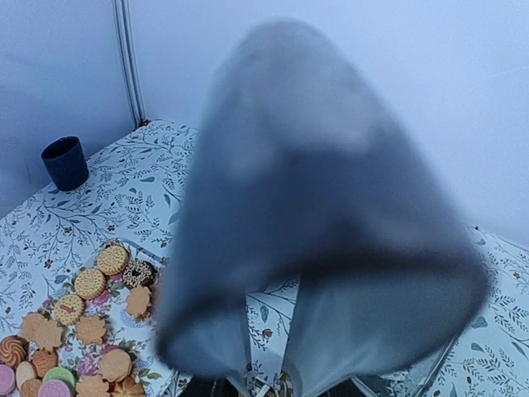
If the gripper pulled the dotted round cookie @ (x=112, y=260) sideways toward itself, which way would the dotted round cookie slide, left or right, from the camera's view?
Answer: Right.
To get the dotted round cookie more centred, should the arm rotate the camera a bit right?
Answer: No.
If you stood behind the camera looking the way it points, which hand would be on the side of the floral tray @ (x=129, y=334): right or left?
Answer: Left.
